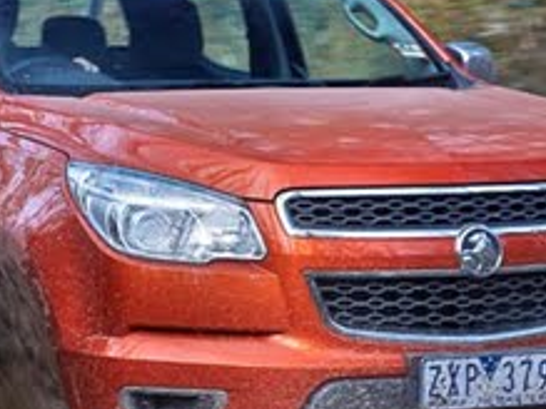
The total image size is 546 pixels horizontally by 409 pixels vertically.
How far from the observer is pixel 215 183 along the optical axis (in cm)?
545

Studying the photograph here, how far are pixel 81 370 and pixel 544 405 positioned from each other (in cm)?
115

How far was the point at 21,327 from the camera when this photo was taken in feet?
18.5

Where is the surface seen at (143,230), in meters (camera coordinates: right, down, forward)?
(-0.32, 0.06, 5.45)

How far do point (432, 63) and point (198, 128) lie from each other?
1498 mm

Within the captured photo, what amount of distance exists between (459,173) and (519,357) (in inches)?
18.8

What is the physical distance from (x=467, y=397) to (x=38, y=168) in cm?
123

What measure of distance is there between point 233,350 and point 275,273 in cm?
21

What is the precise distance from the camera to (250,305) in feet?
17.7

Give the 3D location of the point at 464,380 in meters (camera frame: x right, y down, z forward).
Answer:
(0.47, 0.43, 5.50)

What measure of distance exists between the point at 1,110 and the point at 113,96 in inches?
12.7

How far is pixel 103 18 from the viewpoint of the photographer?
6622 mm

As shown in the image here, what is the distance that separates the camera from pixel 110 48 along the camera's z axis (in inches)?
258

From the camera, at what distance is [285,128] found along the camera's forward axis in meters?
5.75

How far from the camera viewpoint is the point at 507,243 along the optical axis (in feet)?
18.3

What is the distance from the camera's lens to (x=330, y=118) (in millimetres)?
5893

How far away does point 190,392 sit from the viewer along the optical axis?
5.38 metres

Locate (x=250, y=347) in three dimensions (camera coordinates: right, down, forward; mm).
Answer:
(-54, 346, 5400)
